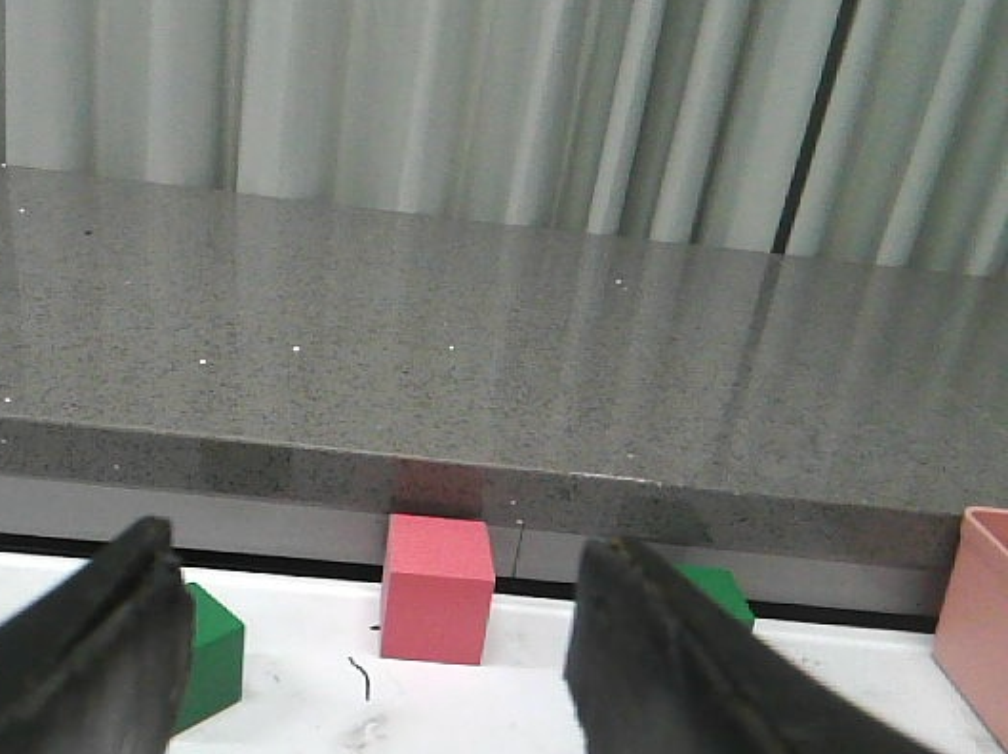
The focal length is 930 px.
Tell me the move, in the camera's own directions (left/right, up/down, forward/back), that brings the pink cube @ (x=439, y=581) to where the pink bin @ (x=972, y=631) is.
Right 12.5 inches, down 1.4 inches and forward 1.5 inches.

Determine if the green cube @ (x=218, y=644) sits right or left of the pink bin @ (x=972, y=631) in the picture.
Left.

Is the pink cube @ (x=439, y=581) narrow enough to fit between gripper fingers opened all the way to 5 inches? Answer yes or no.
Yes.

